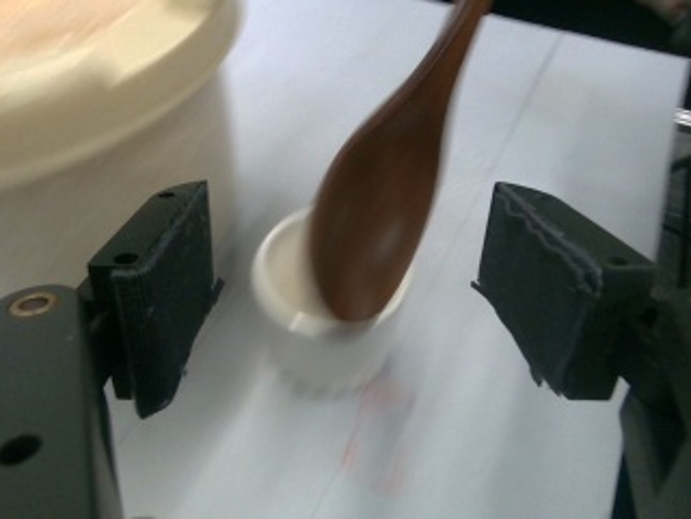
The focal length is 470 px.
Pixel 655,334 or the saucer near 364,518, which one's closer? I can't spot any saucer.
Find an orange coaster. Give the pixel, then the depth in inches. I can't answer that: there isn't an orange coaster in the photo.
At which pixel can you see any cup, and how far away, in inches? 324,325, 6.9 inches
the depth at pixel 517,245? 4.0 inches
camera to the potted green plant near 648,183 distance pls This photo doesn't show any potted green plant.
